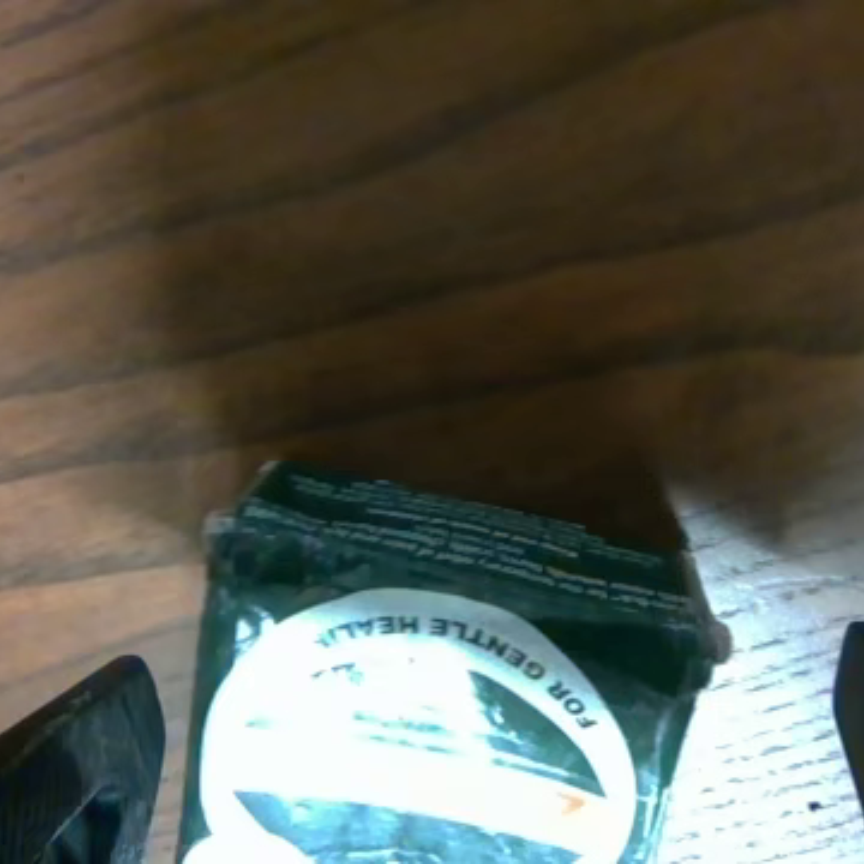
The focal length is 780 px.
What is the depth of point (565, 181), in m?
0.105
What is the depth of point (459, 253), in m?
0.108
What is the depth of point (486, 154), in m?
0.105
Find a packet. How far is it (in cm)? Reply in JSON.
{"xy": [454, 651], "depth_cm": 8.9}
